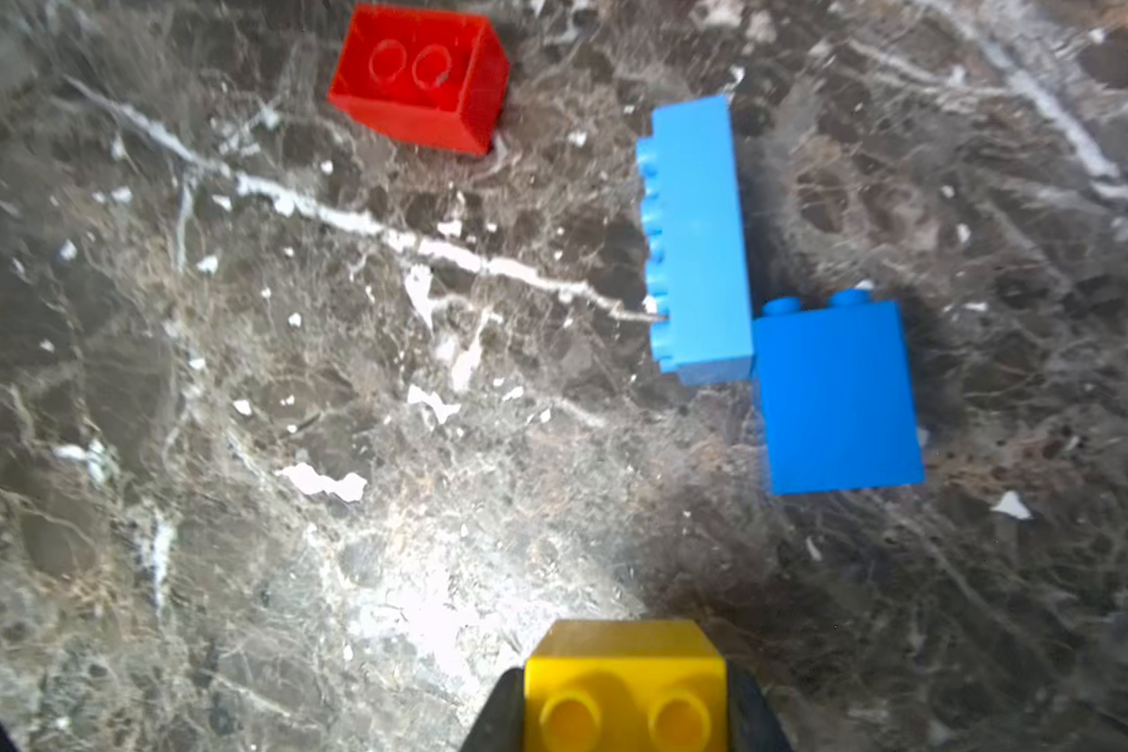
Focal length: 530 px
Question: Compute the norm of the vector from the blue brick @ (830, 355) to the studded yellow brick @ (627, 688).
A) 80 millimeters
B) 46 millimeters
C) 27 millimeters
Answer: A)

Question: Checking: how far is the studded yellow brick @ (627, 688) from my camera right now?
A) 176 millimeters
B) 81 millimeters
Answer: B)

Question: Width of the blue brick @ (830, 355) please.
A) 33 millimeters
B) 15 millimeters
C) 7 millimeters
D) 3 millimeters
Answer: A)

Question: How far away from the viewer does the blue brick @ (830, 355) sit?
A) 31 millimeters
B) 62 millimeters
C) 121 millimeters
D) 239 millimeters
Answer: C)

